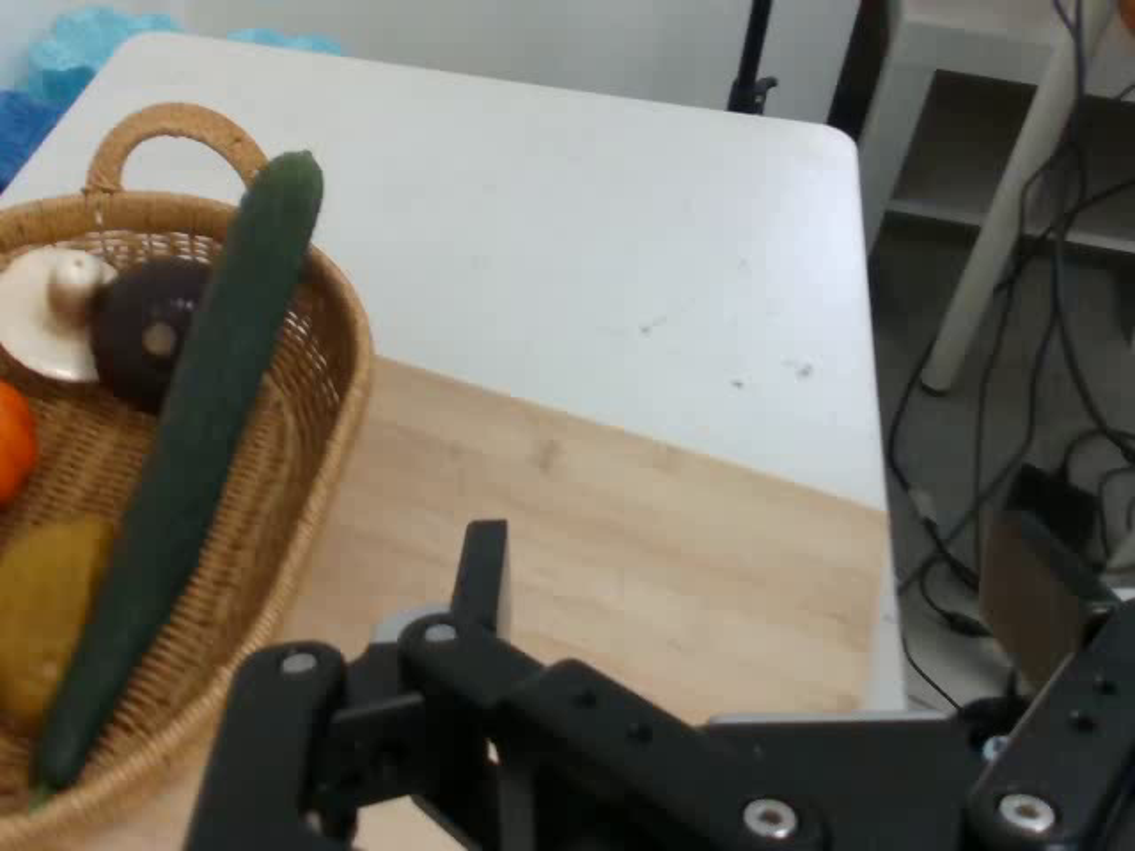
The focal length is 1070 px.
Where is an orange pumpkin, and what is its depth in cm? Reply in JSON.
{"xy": [18, 424], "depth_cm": 52.3}
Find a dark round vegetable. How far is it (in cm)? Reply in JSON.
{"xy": [144, 318], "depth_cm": 53.3}
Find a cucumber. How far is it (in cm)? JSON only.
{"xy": [226, 355], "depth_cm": 49.6}
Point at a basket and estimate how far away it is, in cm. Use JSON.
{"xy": [96, 442], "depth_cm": 57.3}
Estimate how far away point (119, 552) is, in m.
0.458
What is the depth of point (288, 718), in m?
0.117
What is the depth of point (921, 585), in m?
1.511
